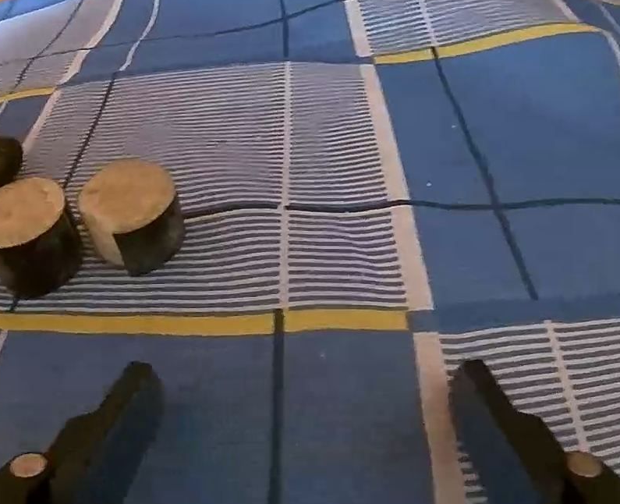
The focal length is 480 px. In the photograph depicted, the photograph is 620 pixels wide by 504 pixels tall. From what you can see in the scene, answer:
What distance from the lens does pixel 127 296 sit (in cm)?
14.2

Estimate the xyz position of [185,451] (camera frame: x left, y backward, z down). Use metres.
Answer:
(0.031, -0.109, 0.049)

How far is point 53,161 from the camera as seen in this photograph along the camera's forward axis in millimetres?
192

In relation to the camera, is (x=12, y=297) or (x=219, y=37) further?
(x=219, y=37)

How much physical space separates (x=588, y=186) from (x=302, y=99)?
12.9cm

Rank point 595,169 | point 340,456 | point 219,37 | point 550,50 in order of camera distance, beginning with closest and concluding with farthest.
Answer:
point 340,456
point 595,169
point 550,50
point 219,37

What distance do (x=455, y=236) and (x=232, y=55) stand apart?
6.30 inches

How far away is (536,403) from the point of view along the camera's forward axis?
0.111 meters

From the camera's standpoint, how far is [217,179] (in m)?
0.176

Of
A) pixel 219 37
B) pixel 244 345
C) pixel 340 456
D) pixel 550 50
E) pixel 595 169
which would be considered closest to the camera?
pixel 340 456

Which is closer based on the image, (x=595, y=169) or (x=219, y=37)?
(x=595, y=169)

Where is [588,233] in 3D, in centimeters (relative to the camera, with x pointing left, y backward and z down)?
(-9.9, -15.0, -0.6)

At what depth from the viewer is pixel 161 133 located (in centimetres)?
19.9

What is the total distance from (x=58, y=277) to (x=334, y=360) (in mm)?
93

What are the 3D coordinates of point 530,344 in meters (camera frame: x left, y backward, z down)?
(-0.062, -0.123, 0.026)

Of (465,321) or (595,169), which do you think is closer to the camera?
(465,321)

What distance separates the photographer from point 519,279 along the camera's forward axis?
0.455ft

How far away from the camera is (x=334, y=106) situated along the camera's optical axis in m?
0.203

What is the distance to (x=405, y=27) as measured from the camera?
23.2 cm

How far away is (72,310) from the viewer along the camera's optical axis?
0.454 feet

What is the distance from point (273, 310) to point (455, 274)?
0.056 metres

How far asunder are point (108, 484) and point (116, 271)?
88 millimetres

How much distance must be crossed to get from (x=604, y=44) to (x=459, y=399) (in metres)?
0.194
